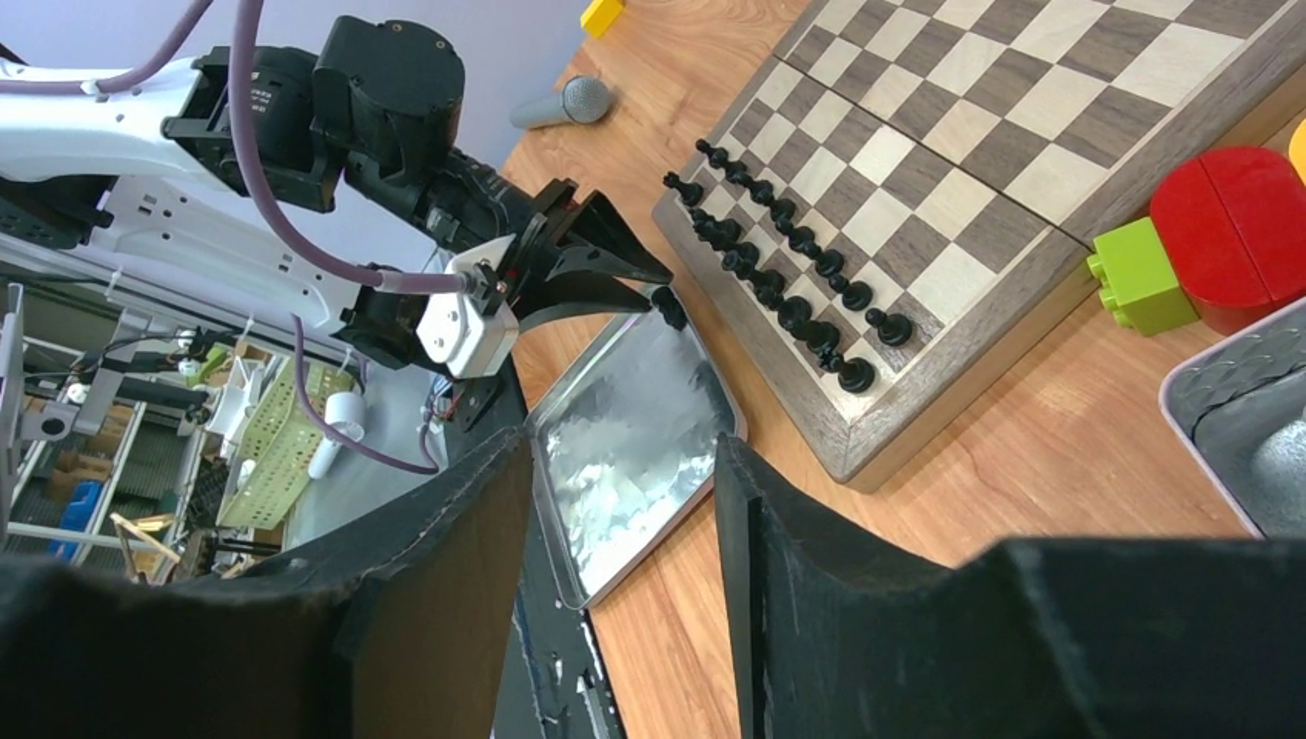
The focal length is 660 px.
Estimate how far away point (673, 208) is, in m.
0.495
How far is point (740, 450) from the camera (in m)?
0.129
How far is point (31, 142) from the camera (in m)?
0.393
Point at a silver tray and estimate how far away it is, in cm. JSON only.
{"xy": [632, 414], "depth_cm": 47.6}
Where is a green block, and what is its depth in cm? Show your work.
Position in the image: (1145, 299)
Opposite edges: (1112, 232), (1160, 331)
Size in pixels = sqrt((1160 - 1112)**2 + (331 - 232)**2) = 110 px
Physical size ~ 4.2 cm
Depth = focal length * physical size / size in pixels = 660 * 4.2 / 110 = 25.2 cm
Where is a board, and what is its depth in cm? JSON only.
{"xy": [967, 130], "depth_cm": 32.1}
